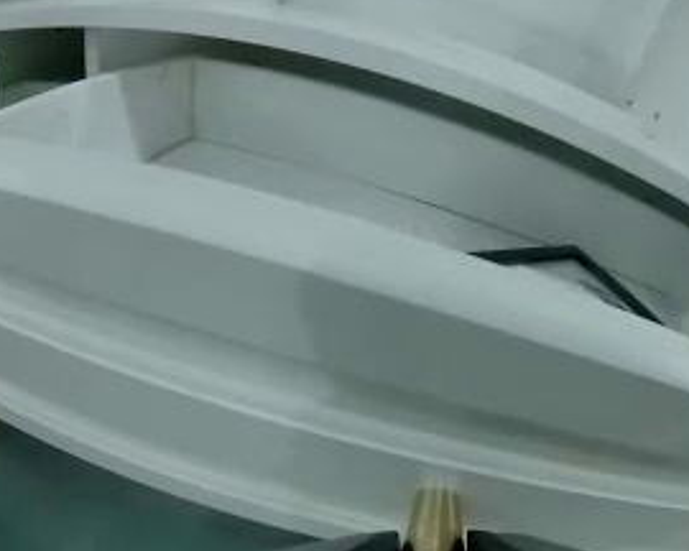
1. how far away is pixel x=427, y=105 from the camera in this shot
Somewhere near 0.327 m.
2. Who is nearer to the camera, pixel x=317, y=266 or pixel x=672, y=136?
Going with pixel x=317, y=266.
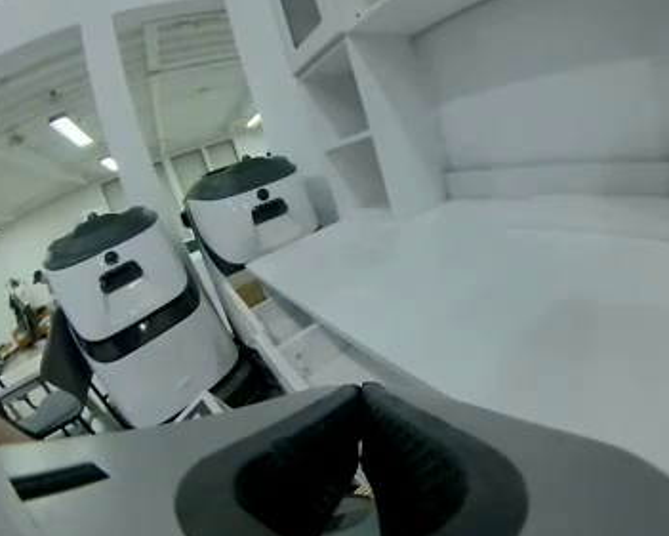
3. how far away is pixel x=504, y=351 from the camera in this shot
Somewhere near 0.275 m.
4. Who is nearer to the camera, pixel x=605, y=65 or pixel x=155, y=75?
Going with pixel x=605, y=65.
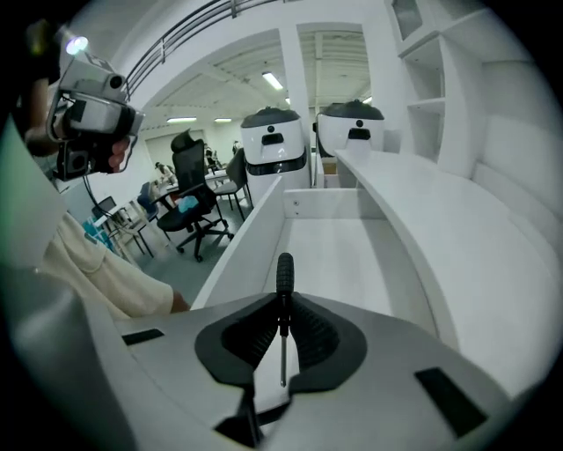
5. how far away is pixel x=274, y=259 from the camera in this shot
Somewhere near 0.275 m.
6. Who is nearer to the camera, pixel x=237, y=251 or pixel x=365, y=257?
Going with pixel x=237, y=251.
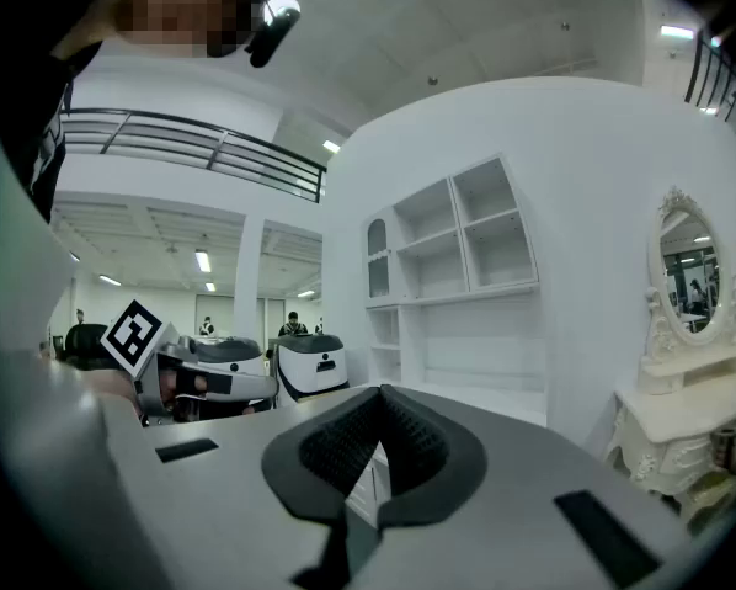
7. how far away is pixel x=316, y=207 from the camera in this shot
Somewhere near 2.558 m.
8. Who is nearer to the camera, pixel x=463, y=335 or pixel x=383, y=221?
Going with pixel x=463, y=335.
